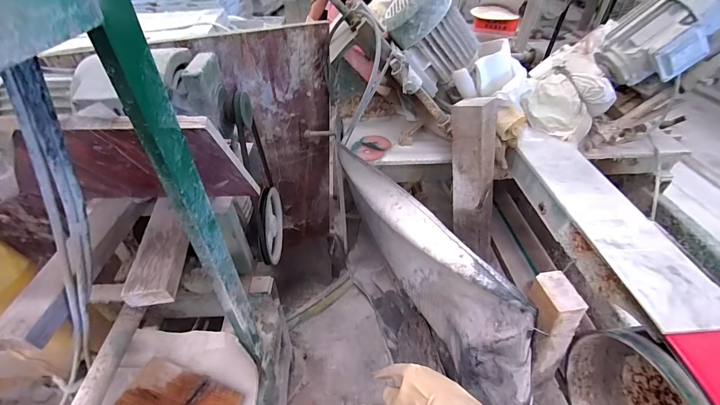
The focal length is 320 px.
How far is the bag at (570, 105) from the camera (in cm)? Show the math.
Endpoints: (521, 98), (616, 98)
Real span ≈ 25.3 cm
Apparent span = 616 - 521 = 95 px
Distance = focal length * real span / apparent span = 320 * 25.3 / 95 = 85.2 cm
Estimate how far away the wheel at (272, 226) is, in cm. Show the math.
Endpoints: (271, 186), (271, 265)
Real span ≈ 21.2 cm
Apparent span = 265 - 186 = 79 px
Distance = focal length * real span / apparent span = 320 * 21.2 / 79 = 85.9 cm
